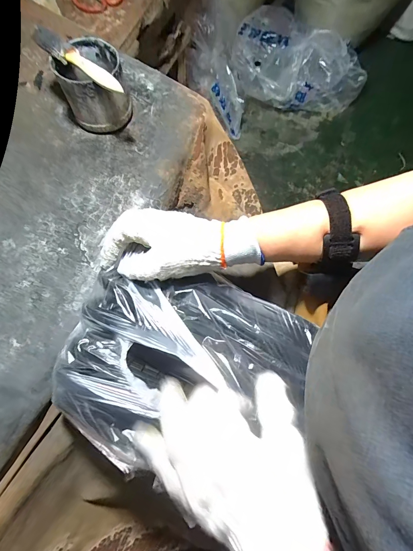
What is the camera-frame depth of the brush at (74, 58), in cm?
38.2
